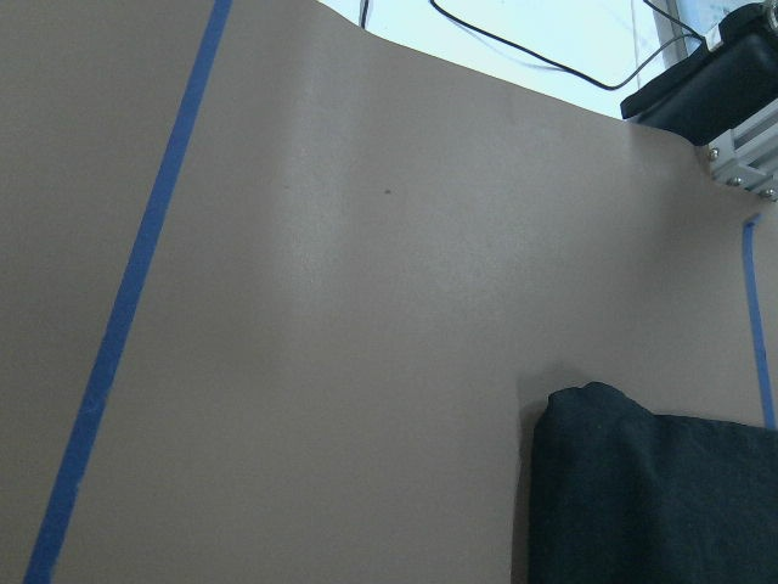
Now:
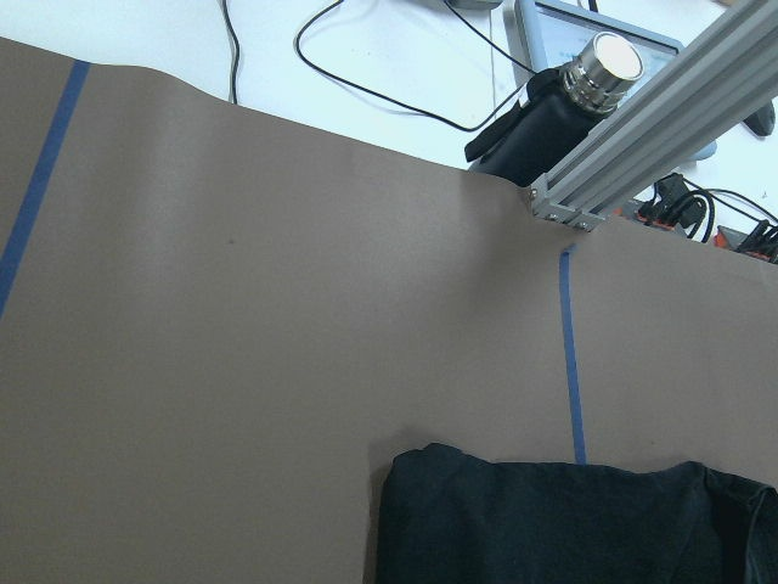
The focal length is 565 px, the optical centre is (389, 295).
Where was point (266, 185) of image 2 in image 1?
[422, 130]
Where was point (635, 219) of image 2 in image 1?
out of view
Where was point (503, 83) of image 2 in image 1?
[646, 38]
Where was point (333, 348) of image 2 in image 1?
[498, 317]
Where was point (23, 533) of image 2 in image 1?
[175, 504]
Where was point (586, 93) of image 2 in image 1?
out of view
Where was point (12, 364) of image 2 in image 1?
[162, 313]
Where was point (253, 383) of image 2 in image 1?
[414, 351]
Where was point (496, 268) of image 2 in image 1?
[672, 236]
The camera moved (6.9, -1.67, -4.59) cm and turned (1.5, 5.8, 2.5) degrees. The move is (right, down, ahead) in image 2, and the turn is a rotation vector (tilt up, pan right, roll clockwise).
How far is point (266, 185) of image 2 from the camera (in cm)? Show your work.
Match in image 1: (422, 130)
Lens distortion: small
Without the rotation = (422, 130) rotated by (-1.5, -5.8, -2.5) degrees = (358, 146)
Disparity in x = 358 − 266 = 92 px
Pixels from centre = 358 − 389 = -31 px
Depth = (focal length × move right − pixels from centre × move ahead) / disparity = (565 × 6.9 − (-31) × (-4.59)) / 92 = (3898.5 − 142.29) / 92 = 3756.21 / 92 = 40.8 cm
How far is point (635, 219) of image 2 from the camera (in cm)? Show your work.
Match in image 1: out of view, so can't triangulate
Estimated depth ≈ 67.7 cm
